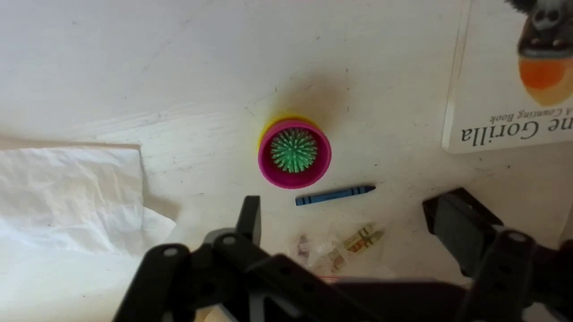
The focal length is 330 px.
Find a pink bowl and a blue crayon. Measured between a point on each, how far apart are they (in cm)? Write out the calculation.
Pink bowl: at (291, 180), depth ≈ 27.7 cm
Blue crayon: at (335, 195), depth ≈ 34.3 cm
Difference across the image ≈ 5.1 cm
Depth difference = 34.3 - 27.7 = 6.6 cm
Straight-line distance = √(difference across the image² + depth difference²) = √(5.1² + 6.6²) = 8.3 cm
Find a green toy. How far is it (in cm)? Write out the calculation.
Location: (294, 150)
Edge pixels: (270, 151), (317, 151)
Size in pixels = 317 - 270 = 47 px
Real size ≈ 3.8 cm
Depth = focal length · real size / size in pixels = 330 · 3.8 / 47 = 26.7 cm
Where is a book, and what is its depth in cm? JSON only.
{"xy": [506, 129], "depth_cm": 31.9}
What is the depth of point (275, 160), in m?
0.27
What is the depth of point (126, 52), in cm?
26.3
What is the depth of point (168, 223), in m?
0.33
